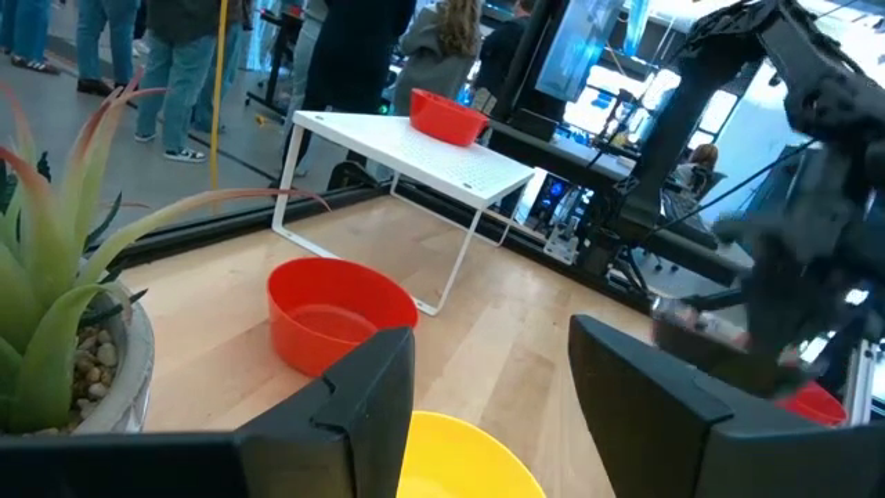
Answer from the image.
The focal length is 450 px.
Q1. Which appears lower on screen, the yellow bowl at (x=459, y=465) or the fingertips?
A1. the yellow bowl at (x=459, y=465)

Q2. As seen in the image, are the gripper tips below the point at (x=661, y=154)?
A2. yes

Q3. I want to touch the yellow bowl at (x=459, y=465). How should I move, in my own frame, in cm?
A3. left by 0.2 cm, down by 15.4 cm and forward by 11.0 cm

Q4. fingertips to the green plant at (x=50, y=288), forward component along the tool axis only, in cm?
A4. 5.4 cm

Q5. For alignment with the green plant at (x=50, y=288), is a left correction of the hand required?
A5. yes

